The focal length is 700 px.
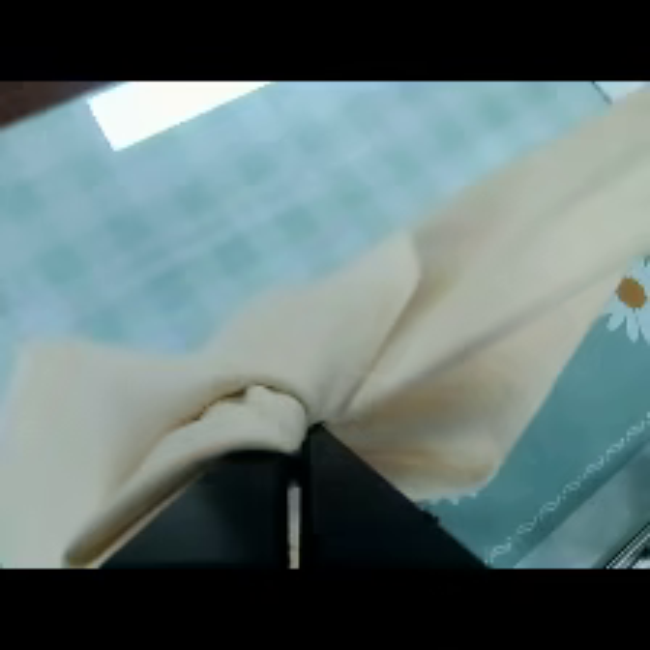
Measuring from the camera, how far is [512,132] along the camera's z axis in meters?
0.856

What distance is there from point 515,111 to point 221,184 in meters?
0.392

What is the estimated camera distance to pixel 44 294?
0.657 meters

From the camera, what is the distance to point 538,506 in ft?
2.231

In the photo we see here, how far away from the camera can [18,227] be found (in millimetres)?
674

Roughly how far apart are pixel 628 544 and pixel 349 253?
400 mm

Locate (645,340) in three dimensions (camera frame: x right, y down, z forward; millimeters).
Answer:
(388, 5, 788)

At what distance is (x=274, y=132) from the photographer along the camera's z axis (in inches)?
30.61

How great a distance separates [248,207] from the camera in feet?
2.416

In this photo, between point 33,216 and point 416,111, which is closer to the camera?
point 33,216

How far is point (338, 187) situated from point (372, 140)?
0.081m

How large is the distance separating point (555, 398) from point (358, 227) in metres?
0.277

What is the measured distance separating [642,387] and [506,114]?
367 mm

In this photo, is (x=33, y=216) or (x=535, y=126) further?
(x=535, y=126)

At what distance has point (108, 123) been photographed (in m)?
0.735

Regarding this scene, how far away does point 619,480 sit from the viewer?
2.331ft

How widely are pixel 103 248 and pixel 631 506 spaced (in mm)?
587

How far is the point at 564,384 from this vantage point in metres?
0.742

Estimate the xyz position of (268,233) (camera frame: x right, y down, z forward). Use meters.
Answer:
(-0.036, -0.108, 0.731)

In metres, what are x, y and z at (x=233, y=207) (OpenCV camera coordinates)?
(-0.073, -0.136, 0.732)
